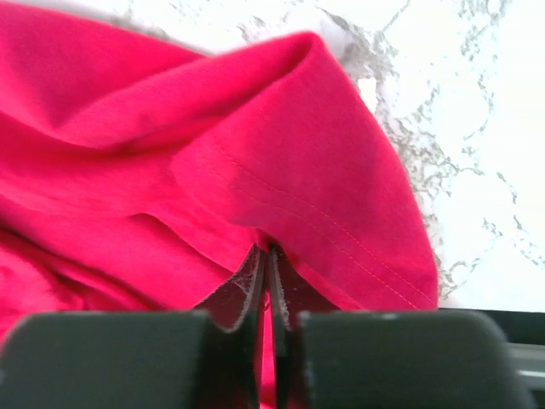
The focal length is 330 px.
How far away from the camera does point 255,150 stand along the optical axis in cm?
11.8

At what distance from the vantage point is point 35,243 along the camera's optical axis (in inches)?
6.47

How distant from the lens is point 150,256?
0.163m

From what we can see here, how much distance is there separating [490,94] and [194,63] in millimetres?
111

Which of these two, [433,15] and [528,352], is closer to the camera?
[433,15]

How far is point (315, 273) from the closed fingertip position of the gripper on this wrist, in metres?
0.024

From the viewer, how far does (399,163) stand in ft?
0.426

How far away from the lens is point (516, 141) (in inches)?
5.13

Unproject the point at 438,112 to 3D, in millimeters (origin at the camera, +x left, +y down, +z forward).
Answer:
(-66, -37, 130)

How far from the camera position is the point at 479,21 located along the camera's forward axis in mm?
117

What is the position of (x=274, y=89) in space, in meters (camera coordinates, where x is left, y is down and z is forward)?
(-0.001, -0.040, 0.114)

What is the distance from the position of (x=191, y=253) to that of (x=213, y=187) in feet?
0.171

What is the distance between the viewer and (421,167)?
0.456 ft

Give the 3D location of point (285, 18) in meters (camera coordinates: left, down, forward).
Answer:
(-0.006, -0.071, 0.125)

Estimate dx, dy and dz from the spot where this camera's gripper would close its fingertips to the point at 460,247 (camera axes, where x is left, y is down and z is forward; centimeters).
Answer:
(-8.8, -0.2, 0.1)

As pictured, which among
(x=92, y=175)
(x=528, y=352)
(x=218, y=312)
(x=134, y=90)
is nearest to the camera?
(x=218, y=312)

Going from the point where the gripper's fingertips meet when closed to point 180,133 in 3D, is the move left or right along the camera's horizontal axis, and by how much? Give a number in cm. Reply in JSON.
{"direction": "left", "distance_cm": 3.4}

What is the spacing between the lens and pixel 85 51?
0.401 ft

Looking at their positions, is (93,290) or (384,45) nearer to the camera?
(384,45)

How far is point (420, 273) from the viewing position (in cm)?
14.1

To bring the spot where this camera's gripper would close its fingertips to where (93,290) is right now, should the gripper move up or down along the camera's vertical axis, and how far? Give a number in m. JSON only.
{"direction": "down", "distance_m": 0.024}

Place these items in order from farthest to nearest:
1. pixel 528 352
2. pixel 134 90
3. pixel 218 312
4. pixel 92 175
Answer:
1. pixel 528 352
2. pixel 92 175
3. pixel 134 90
4. pixel 218 312

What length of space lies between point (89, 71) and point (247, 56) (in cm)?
6.0

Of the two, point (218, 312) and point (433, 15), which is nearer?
point (218, 312)

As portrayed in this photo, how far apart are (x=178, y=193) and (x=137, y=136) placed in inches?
1.15

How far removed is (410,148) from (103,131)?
0.121m
